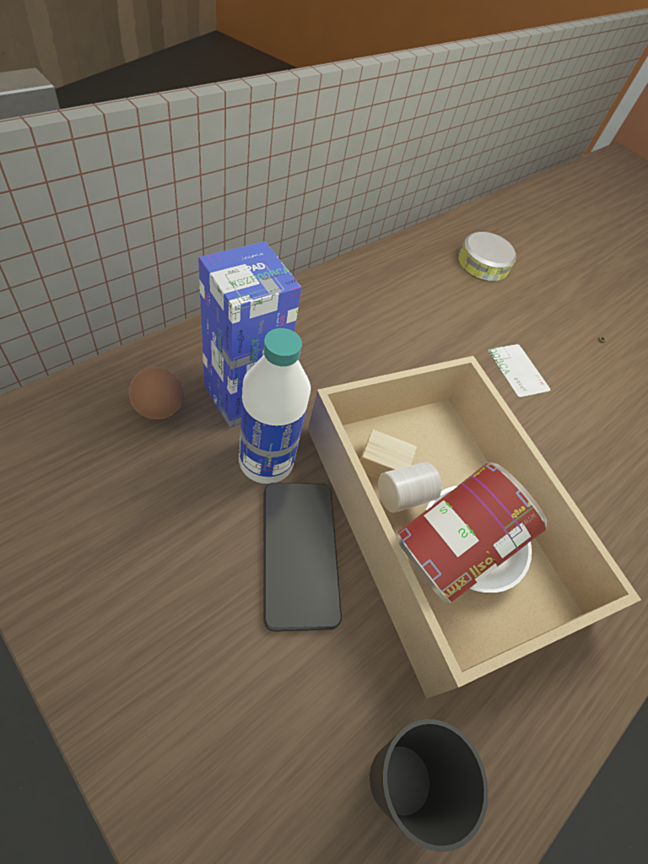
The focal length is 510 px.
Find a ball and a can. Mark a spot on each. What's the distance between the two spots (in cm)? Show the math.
Ball: pixel (156, 393), depth ~ 52.5 cm
Can: pixel (472, 531), depth ~ 41.1 cm
Gap in the image plane ~ 31.7 cm
Depth gap = 52.5 - 41.1 = 11.4 cm
Distance = sqrt(gap in the image plane**2 + depth gap**2) = sqrt(31.7**2 + 11.4**2) = 33.7 cm
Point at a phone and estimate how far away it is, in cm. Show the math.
Position in the image: (299, 558)
Opposite edges: (302, 483), (302, 629)
Apparent span = 629 - 483 = 146 px
Physical span ~ 14.7 cm
Distance = focal length * physical span / apparent span = 510 * 14.7 / 146 = 51.3 cm
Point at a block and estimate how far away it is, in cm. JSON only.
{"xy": [386, 454], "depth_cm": 54.9}
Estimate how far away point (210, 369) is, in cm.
55.5
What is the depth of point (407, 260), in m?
0.803
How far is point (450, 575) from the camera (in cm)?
41.1
